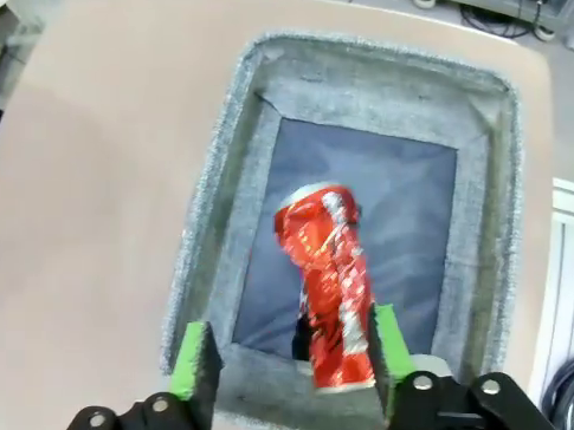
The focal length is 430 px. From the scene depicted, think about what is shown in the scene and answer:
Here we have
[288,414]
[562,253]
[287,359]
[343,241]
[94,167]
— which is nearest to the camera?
[343,241]

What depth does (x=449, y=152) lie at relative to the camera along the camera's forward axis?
0.36 m

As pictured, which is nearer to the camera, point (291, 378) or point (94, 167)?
point (291, 378)

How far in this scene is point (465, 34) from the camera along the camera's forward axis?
406 millimetres

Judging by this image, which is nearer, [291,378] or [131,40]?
[291,378]

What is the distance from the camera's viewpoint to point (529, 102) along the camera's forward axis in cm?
38.1

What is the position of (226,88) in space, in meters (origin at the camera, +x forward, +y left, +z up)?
(0.405, 0.058, 0.125)

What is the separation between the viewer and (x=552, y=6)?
122.0cm

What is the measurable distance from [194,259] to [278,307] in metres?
0.09

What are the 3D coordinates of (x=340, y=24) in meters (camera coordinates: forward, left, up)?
(0.418, -0.057, 0.200)

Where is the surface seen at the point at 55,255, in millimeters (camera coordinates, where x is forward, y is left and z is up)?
(370, 222, -39)

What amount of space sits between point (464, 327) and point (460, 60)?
8.30 inches

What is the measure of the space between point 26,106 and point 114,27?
0.14m

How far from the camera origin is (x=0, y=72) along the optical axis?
1502 mm

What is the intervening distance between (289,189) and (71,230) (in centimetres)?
21.1

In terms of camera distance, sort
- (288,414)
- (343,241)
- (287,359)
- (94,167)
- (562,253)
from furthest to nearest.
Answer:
(562,253) → (94,167) → (287,359) → (288,414) → (343,241)

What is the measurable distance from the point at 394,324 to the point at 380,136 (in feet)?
0.87

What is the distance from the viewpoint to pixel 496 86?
0.30 m

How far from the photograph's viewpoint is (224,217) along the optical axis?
34.2cm

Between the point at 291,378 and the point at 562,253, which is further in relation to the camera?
the point at 562,253

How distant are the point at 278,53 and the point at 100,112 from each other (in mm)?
201

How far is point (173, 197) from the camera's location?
378 mm

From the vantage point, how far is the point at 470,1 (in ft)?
4.33
